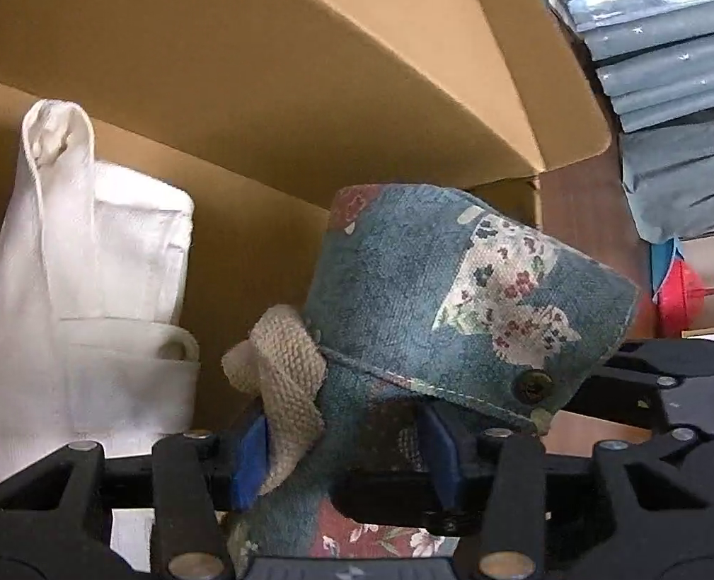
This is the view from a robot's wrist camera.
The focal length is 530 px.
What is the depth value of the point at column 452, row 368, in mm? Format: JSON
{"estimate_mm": 141}
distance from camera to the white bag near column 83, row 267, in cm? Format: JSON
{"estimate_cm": 14.3}
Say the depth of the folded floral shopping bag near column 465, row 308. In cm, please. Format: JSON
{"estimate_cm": 14.1}
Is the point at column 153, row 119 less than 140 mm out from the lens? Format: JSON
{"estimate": false}
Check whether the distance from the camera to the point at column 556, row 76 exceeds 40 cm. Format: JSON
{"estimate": false}
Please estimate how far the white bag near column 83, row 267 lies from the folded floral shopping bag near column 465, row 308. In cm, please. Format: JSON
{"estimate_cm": 11.0}
